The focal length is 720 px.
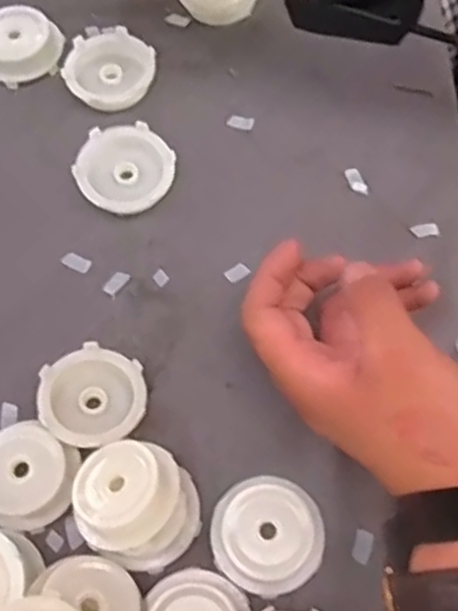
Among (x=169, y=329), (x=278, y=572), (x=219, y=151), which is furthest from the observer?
(x=219, y=151)

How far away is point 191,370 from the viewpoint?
400 millimetres

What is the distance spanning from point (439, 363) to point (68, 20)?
0.37m

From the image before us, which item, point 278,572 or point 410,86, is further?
point 410,86

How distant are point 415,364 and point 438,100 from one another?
233 millimetres

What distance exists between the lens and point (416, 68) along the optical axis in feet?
1.55

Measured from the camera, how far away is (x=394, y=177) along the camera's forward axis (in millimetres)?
441

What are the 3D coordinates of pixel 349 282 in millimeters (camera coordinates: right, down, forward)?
(57, -11, 339)

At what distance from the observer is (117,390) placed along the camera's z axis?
384mm

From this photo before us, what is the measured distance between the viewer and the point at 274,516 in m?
0.34

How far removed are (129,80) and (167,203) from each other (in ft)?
0.31

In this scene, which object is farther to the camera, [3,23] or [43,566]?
[3,23]

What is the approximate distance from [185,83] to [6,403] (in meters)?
0.24

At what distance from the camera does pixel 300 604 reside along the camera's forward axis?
0.34 m

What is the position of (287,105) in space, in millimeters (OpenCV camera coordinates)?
(38, -132, 470)

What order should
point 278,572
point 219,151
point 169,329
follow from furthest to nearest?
1. point 219,151
2. point 169,329
3. point 278,572

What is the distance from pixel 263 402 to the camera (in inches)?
15.47

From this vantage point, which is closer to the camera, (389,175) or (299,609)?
(299,609)

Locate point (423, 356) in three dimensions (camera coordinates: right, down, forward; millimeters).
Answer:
(83, 22, 306)

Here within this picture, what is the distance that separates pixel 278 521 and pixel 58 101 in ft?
1.02

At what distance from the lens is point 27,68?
47.6 cm

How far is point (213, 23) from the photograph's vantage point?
1.641 ft

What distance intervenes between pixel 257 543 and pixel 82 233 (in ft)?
0.68
